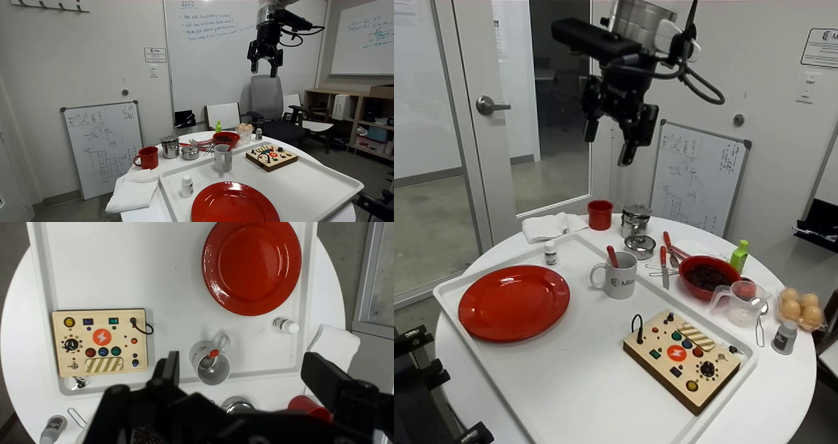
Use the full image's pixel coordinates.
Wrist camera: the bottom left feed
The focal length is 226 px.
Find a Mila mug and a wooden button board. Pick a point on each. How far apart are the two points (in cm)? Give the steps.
Mila mug: at (198, 354), depth ≈ 52.2 cm
Wooden button board: at (100, 342), depth ≈ 50.6 cm
Difference in the image plane ≈ 22.1 cm
Depth difference = 52.2 - 50.6 = 1.6 cm
Distance = sqrt(difference in the image plane^2 + depth difference^2) = sqrt(22.1^2 + 1.6^2) = 22.2 cm
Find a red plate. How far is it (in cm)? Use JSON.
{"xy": [250, 262], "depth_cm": 56.0}
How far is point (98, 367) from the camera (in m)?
0.512
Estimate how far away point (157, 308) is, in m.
0.545
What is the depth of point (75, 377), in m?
0.537
